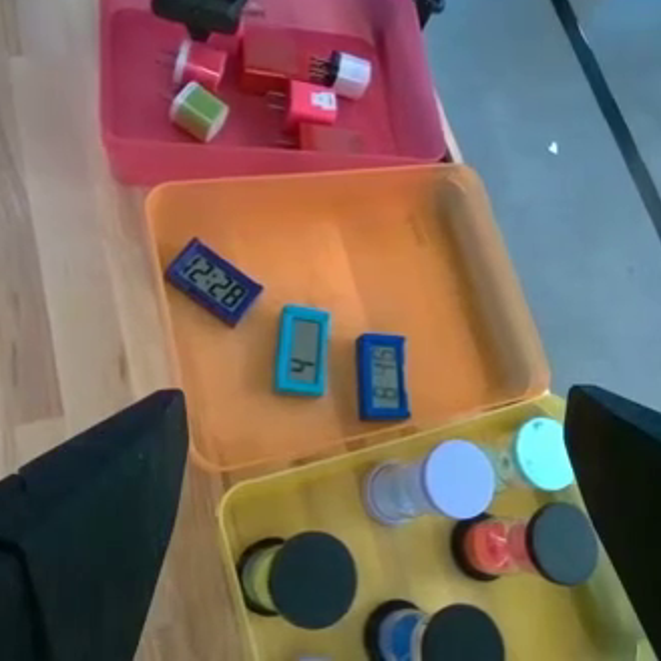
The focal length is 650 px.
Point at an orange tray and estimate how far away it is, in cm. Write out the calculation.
Pixel: (370, 246)
Endpoints: (170, 334), (511, 268)
Apparent span = √((511 - 170)² + (334 - 268)²) = 347 px
Actual span ≈ 25.9 cm
Depth = focal length × actual span / apparent span = 650 × 25.9 / 347 = 48.5 cm
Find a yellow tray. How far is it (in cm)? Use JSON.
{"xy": [571, 623], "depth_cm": 46.2}
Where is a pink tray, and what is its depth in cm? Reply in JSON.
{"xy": [344, 11], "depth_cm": 57.6}
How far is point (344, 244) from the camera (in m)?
0.518
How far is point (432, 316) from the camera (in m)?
0.518
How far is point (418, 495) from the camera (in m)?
0.376
